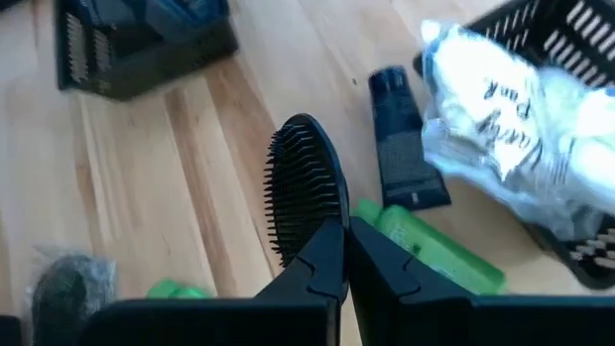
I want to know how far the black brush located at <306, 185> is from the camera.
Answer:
It's roughly 12.5 centimeters from the lens.
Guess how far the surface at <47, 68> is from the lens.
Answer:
The surface at <47, 68> sits about 35.0 centimeters away.
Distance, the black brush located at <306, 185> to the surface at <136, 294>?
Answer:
Approximately 20.7 centimeters.
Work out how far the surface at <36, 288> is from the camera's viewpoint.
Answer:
Its depth is about 27.0 centimeters.
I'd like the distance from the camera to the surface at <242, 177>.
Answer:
Estimated at 26.0 centimeters.
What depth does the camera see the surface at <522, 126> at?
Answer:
15.5 centimeters from the camera.
